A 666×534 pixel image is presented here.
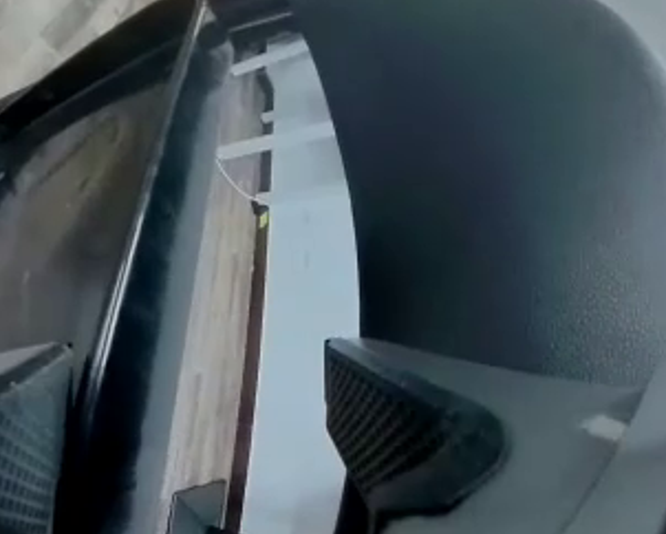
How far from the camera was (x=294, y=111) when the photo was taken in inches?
93.20

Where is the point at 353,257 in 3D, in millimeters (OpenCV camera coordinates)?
(113, -52, 1877)

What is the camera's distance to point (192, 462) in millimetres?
1285

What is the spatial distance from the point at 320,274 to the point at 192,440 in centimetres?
103.4

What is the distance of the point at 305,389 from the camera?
1.702 meters

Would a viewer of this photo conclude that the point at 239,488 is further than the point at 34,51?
Yes

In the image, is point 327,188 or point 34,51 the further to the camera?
point 327,188

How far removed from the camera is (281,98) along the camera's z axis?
2.433m

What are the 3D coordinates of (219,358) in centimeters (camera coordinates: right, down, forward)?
(-50.4, 44.8, 152.6)

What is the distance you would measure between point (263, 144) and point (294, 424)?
1.392m

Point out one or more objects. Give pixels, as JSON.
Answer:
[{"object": "backrest", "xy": [519, 177]}]

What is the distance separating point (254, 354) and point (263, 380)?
14.5cm

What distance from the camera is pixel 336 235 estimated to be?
1946 mm

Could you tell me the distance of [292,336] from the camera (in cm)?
180.8

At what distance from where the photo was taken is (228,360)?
161.1cm

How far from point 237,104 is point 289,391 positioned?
1.728 metres

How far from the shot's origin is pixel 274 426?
1.664 metres

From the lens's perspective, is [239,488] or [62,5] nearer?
[62,5]
